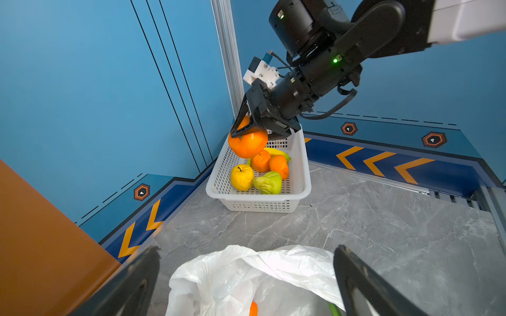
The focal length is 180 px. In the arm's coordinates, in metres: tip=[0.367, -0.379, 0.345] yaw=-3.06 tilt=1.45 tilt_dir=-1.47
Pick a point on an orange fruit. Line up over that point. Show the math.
Orange fruit: at (248, 143)
Where the gripper would land: below the picture
Error right in the picture: about -0.005 m
Error up in the picture: about 0.228 m
Picture right, in the arm's axes = (cos(yaw), sin(yaw)) = (cos(-3.06), sin(-3.06)) = (-0.997, -0.082)
Picture up, in the arm's axes = (-sin(yaw), cos(yaw)) = (0.082, -0.997)
Move = error right * picture right + error up * picture up = -0.005 * (-0.997, -0.082) + 0.228 * (0.082, -0.997) = (0.024, -0.227) m
New position = tip + move = (0.367, -0.379) + (0.024, -0.227) = (0.391, -0.606) m
Distance to move = sqrt(0.024^2 + (-0.227)^2) = 0.228 m
Lined up before moving (within 0.02 m)? 0.228 >= 0.02, so no
